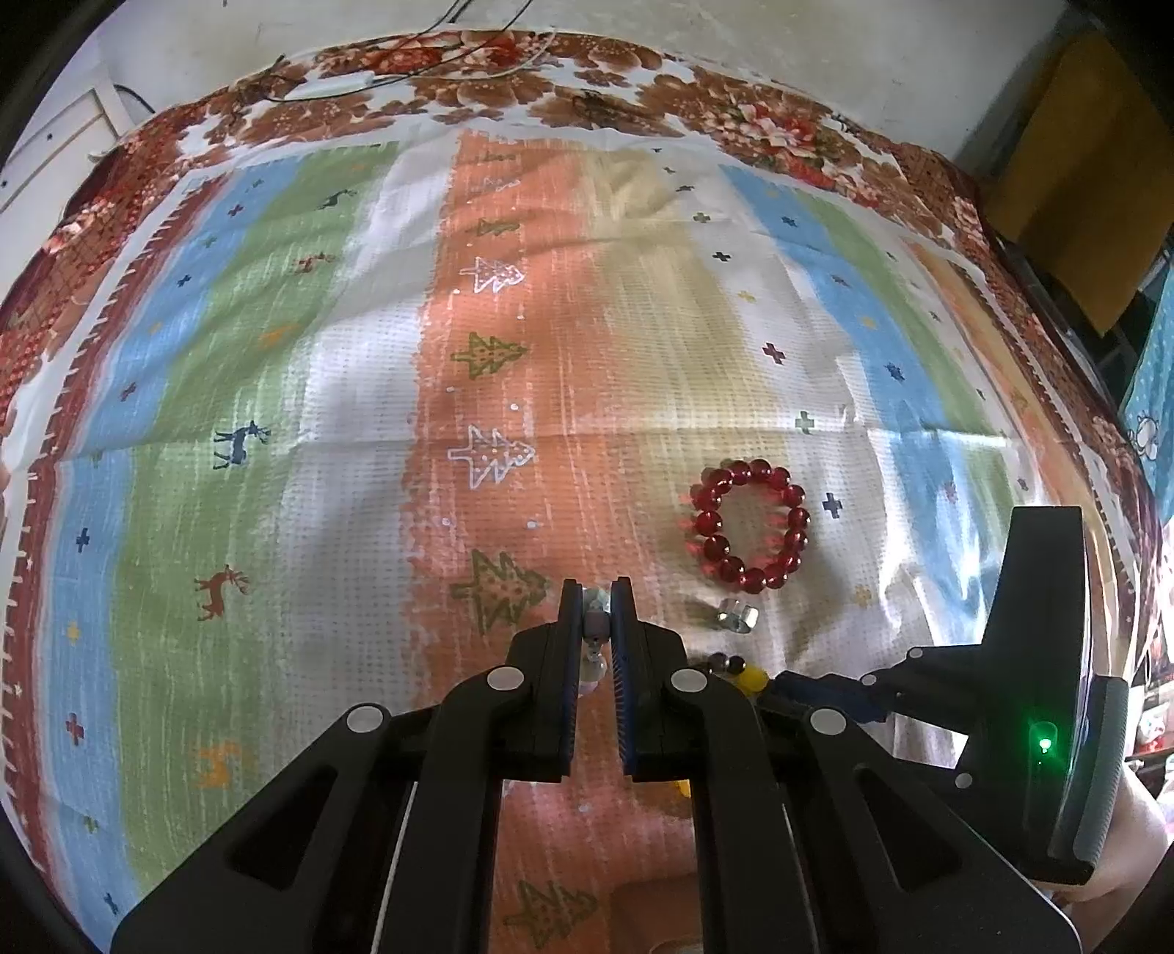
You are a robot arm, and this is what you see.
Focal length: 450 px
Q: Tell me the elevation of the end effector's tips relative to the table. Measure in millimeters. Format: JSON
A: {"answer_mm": 65}
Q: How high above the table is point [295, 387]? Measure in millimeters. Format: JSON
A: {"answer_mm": 0}
